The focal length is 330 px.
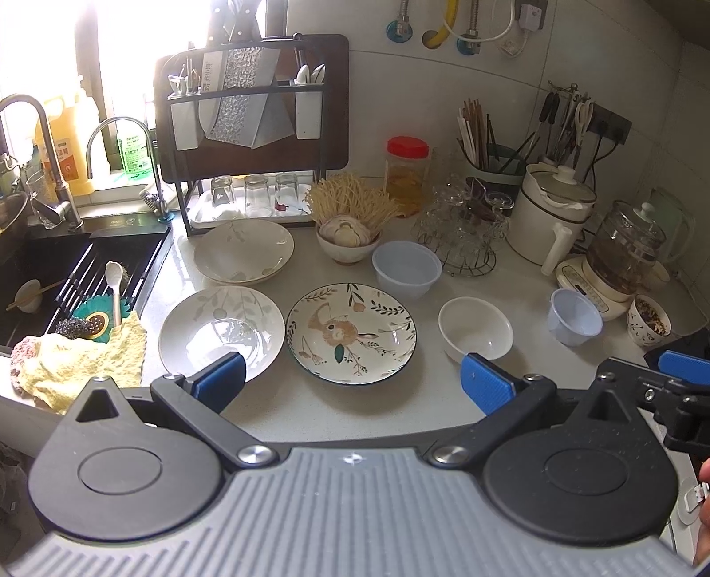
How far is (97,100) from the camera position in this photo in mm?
611

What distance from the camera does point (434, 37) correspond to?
1.819ft

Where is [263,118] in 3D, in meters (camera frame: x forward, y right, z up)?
(0.528, -0.162, 0.285)

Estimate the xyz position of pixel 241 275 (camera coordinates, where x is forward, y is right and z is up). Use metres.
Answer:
(0.562, -0.198, 0.006)

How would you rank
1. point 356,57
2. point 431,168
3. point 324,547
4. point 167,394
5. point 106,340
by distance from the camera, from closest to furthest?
1. point 324,547
2. point 167,394
3. point 106,340
4. point 356,57
5. point 431,168

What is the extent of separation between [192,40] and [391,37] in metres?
0.397

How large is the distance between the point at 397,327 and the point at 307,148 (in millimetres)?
377

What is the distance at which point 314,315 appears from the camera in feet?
1.643

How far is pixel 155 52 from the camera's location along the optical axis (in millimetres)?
567

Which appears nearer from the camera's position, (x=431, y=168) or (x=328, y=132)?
(x=328, y=132)

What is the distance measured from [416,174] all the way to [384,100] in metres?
0.181

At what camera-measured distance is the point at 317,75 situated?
0.496 m

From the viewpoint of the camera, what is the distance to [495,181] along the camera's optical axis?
2.255ft

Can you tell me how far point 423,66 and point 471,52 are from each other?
120mm

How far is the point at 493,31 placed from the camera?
0.540 m

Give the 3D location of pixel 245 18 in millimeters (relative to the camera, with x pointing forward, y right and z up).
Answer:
(384, -173, 411)

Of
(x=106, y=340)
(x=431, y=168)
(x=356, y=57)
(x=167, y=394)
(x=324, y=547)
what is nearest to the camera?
(x=324, y=547)

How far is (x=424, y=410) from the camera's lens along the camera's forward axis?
0.407 metres

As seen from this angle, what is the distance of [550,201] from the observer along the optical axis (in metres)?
0.571

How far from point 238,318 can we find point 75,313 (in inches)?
17.13

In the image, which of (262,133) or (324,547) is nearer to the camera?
(324,547)

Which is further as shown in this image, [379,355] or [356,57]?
[356,57]

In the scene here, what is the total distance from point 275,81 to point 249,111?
0.069 metres
